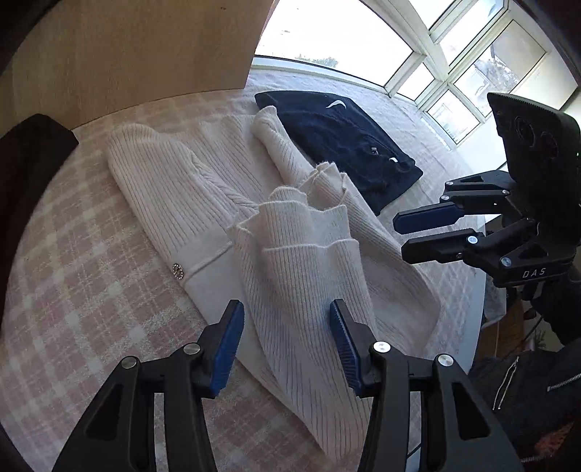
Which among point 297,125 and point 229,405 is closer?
point 229,405

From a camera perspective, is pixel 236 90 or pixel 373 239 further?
pixel 236 90

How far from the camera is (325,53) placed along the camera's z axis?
19.34 inches

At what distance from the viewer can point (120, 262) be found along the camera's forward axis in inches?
5.16

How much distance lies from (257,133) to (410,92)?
1441 millimetres

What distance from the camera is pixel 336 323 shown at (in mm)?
95

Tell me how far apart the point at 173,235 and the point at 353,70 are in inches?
34.11

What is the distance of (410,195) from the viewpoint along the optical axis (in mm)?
369

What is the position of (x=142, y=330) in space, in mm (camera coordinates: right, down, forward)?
(-97, 58, 117)

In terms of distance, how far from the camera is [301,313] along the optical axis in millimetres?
109

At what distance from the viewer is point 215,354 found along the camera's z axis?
66mm

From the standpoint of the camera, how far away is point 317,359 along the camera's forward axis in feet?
0.356

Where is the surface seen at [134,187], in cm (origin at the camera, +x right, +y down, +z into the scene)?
(-13.0, -4.8, 15.2)

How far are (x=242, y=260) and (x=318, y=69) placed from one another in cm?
67.7

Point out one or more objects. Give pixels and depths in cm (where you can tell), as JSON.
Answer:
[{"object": "cream ribbed knit sweater", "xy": [203, 203], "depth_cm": 17.2}, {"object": "pink checked tablecloth", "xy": [73, 275]}]

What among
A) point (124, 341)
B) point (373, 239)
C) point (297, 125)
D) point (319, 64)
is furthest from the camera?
point (319, 64)

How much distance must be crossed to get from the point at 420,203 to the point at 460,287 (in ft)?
0.596

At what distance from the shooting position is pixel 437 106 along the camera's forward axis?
3.836 ft
